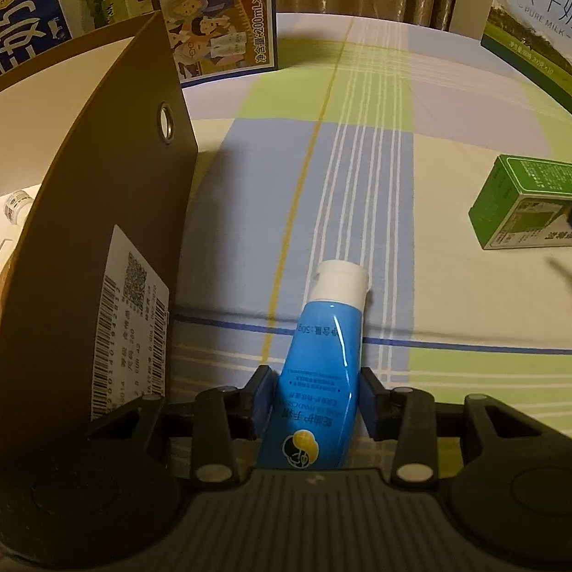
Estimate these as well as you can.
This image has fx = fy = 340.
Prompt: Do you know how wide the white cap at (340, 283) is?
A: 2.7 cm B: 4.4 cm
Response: A

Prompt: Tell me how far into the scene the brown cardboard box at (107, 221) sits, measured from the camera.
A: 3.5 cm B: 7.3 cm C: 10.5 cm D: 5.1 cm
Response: C

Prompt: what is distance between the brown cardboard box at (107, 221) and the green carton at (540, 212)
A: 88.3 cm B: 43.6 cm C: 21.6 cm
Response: C

